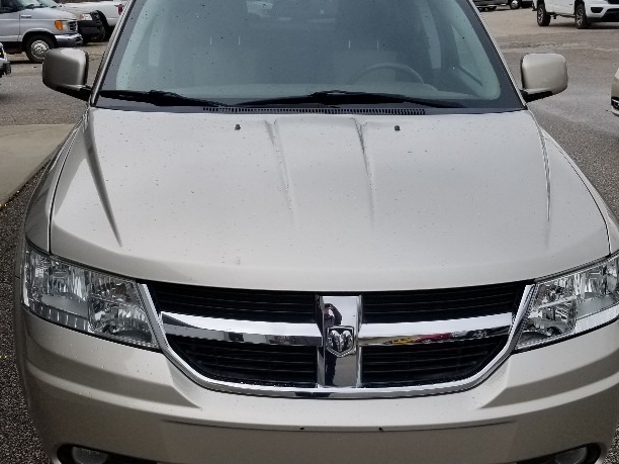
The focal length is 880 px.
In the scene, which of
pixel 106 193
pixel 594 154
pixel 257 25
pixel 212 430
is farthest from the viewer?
pixel 594 154

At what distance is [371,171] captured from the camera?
106 inches

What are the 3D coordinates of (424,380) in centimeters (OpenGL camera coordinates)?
(29, -38, -225)

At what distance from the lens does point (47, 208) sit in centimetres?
263

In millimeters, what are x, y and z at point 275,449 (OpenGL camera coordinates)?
(-84, -538, -2172)

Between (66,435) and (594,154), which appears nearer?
(66,435)

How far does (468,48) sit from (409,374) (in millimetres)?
1950

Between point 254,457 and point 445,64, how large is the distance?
2082 millimetres

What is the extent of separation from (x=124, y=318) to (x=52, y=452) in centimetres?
46

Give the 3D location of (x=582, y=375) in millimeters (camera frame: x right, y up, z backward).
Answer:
(725, -382, -2338)

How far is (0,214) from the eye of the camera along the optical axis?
6.52 meters

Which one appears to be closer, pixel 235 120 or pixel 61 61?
pixel 235 120

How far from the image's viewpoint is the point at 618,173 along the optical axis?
7755mm

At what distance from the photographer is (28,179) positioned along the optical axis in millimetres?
7667

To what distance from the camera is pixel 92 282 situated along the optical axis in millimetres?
2336

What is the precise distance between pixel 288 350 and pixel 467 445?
51 centimetres

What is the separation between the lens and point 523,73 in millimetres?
3959

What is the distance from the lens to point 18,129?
1039 cm

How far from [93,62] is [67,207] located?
55.6 feet

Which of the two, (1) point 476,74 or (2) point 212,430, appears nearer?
(2) point 212,430

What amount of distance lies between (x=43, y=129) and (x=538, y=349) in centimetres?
897

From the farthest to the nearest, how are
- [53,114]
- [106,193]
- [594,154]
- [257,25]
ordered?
1. [53,114]
2. [594,154]
3. [257,25]
4. [106,193]

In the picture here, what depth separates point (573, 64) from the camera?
56.6ft
